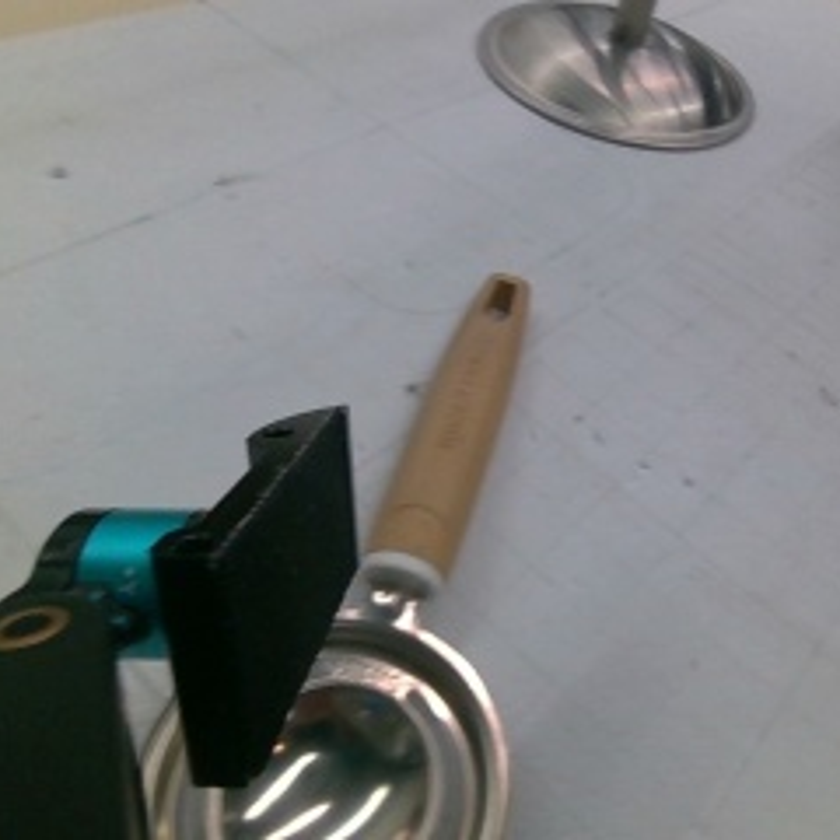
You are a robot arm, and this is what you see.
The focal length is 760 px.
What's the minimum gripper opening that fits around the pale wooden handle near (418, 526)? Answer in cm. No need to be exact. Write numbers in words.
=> Two centimetres
